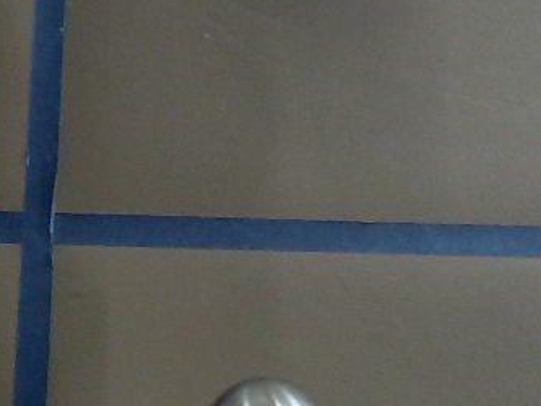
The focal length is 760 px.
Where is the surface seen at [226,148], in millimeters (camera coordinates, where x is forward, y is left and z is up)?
(233, 13, 16)

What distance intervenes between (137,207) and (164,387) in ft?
0.179

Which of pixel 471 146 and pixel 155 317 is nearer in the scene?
pixel 155 317

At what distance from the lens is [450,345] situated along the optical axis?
0.224 metres

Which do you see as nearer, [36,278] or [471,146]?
[36,278]

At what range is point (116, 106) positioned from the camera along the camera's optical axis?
0.764 ft

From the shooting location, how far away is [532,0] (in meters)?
0.253

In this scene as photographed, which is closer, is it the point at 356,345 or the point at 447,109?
the point at 356,345

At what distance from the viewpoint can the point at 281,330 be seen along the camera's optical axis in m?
0.221

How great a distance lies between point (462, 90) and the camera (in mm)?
244

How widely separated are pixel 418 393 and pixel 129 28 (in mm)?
142

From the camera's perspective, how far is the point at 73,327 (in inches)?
8.47

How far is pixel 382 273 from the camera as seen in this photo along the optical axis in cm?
22.7

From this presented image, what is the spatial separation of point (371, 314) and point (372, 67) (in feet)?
0.253

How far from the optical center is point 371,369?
22.0 centimetres

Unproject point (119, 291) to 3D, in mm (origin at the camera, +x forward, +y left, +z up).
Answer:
(219, 44, -26)

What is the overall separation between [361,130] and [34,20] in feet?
0.351

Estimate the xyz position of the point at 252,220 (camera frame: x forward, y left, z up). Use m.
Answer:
(0.228, 0.005, -0.005)

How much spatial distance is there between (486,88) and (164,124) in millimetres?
100

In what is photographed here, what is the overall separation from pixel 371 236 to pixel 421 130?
37 mm

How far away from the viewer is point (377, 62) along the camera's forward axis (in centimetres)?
24.4
